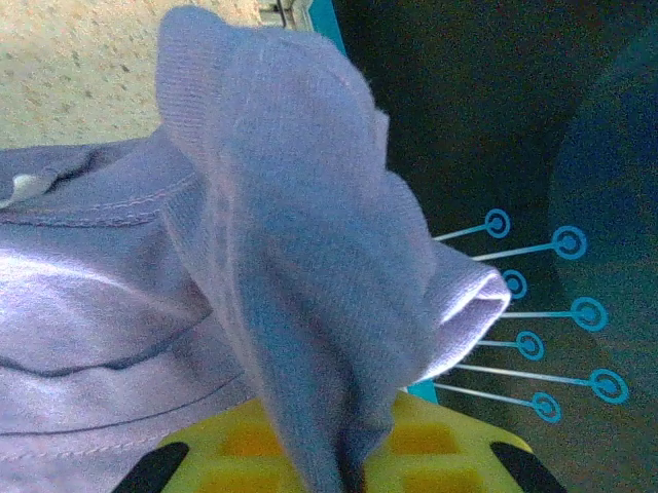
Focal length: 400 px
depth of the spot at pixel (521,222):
9 inches
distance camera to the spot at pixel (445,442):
3 inches
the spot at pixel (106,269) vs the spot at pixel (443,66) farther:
the spot at pixel (443,66)
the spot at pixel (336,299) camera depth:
3 inches
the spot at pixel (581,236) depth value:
8 inches
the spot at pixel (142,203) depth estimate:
7 inches
